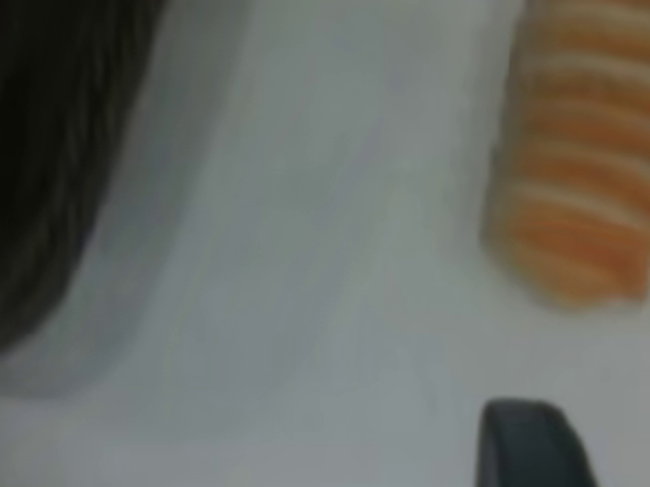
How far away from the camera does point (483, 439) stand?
40.8cm

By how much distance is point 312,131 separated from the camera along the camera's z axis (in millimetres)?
440

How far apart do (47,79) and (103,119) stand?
0.104 m

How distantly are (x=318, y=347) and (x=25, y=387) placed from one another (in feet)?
0.335

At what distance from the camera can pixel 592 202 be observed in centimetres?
38.8

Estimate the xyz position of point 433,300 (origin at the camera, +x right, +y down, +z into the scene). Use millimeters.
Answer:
(37, 20, 424)

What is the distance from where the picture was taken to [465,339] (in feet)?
1.379

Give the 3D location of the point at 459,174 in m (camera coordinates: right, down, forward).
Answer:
(0.047, -0.025, 0.435)

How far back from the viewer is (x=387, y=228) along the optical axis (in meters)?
0.431

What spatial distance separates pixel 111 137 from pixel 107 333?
0.315ft

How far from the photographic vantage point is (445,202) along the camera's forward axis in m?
0.433

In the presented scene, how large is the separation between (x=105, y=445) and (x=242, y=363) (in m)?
0.054

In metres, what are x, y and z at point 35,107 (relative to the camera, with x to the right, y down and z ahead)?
(-0.105, -0.049, 0.438)

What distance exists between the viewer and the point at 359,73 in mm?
445

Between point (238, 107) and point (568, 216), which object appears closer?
point (568, 216)

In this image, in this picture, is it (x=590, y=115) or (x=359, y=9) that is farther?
(x=359, y=9)

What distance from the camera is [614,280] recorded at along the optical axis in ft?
1.281

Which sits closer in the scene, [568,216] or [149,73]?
[568,216]

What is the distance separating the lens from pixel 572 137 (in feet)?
1.294

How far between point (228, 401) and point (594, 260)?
0.129 meters
